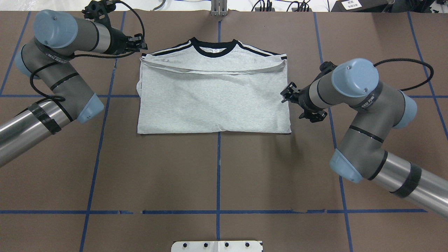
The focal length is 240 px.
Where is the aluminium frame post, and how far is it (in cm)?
(219, 7), 99.1 cm
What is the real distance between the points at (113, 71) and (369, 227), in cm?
102.2
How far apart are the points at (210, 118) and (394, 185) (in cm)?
54.5
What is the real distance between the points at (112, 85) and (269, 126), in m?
0.60
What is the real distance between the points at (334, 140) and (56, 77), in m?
0.83
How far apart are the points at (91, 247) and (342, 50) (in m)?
1.11
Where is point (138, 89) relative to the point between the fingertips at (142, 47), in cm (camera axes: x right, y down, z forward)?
-3.5, 12.9, 6.3
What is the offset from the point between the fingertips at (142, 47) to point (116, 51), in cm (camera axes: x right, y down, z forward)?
-2.3, 5.6, -14.7
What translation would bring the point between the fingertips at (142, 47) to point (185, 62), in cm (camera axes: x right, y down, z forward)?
12.5, 2.2, 11.0
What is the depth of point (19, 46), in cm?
97.3
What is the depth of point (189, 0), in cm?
120.2
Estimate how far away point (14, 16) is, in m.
1.02
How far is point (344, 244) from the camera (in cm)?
73.0
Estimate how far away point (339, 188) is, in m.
0.79
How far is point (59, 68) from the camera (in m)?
0.57
